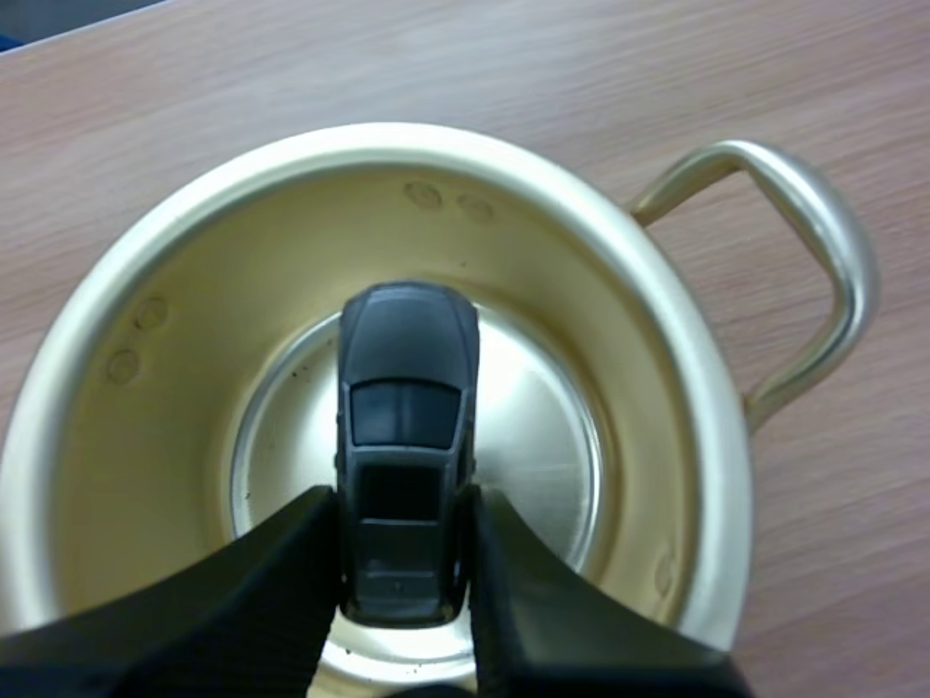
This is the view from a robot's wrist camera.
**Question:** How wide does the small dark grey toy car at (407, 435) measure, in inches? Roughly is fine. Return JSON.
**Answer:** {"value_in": 1}

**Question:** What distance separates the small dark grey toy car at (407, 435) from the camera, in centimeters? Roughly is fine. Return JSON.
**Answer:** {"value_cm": 10}

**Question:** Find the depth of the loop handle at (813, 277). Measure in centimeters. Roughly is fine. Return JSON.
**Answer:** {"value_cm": 18}

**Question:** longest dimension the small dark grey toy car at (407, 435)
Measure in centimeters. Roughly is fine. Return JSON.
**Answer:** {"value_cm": 7}

